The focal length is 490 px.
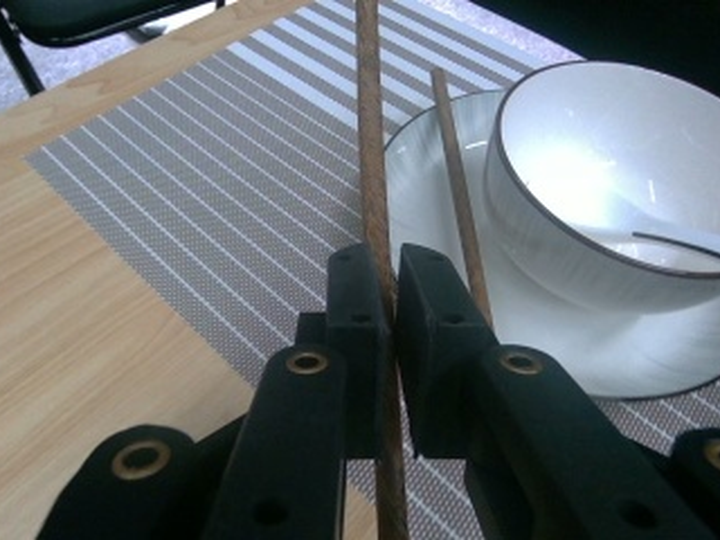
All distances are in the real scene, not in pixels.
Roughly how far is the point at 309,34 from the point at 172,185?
0.17m

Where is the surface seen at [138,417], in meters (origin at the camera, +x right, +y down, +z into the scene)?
(-0.089, 0.059, 0.192)

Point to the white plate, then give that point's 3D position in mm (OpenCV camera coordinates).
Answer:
[651, 347], at (123, 33, 211)

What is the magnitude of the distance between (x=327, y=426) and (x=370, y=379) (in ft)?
0.07

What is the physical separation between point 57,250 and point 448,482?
210 mm

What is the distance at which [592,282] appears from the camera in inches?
6.77

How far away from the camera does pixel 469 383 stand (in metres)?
0.08

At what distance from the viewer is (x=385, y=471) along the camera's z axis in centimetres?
8.9

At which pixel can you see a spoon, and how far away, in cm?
(718, 255), 16.1 cm

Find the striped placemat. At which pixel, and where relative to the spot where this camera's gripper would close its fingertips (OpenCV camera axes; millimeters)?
[201, 203], offset (-90, -42, 143)

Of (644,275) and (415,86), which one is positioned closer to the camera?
(644,275)

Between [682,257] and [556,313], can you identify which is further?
[556,313]

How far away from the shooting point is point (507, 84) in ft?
1.08

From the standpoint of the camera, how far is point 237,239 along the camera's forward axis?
0.24 m

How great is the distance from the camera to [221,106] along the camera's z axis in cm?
30.0

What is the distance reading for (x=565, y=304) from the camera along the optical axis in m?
0.22

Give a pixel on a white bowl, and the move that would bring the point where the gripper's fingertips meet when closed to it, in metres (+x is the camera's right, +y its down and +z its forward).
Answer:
(640,169), offset (0.118, -0.051, 0.106)

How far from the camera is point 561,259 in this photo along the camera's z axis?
0.570 ft

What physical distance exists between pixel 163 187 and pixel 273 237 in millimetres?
71

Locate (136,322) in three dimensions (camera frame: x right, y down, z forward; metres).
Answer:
(-0.101, 0.024, 0.215)

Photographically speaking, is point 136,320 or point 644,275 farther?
point 136,320
